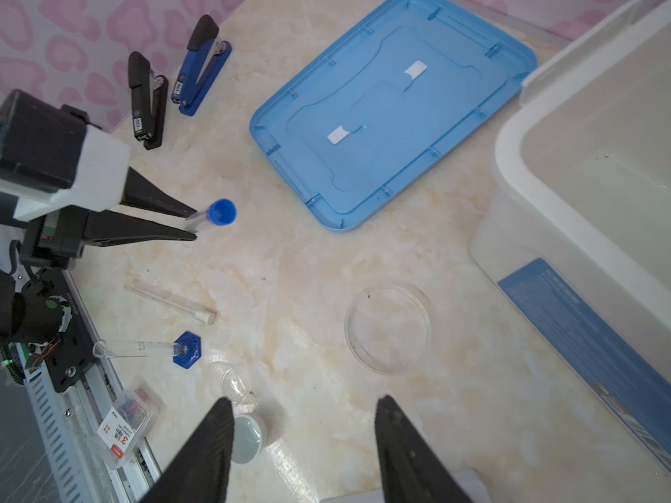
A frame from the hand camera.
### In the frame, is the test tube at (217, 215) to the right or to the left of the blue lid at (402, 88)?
Left

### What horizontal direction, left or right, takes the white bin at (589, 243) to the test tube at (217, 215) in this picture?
Left

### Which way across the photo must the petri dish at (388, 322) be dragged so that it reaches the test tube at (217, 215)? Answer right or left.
Left

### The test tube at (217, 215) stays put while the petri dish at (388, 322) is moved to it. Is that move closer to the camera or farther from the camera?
Closer

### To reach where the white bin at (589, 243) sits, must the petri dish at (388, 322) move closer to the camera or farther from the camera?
Closer

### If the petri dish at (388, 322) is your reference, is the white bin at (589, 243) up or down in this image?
Up

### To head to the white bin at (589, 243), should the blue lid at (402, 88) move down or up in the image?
Down

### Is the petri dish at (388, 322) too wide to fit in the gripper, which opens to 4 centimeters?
Yes

